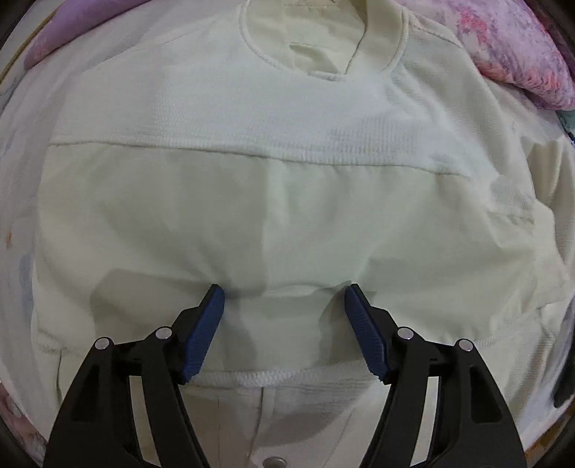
From where this photo was taken, how far away is the point at (x=200, y=281), in inches? Number only.
4.1
I'd like the distance from the camera to the point at (x=365, y=260). [inches] Number only.
4.3
Give me the depth of the point at (x=284, y=295). [inches] Number only.
4.1
Estimate the camera's range to the point at (x=373, y=219). [inches] Number only.
4.4
For this image, is the point at (x=249, y=321) less than 5 inches away from the camera? Reply YES or NO.
YES
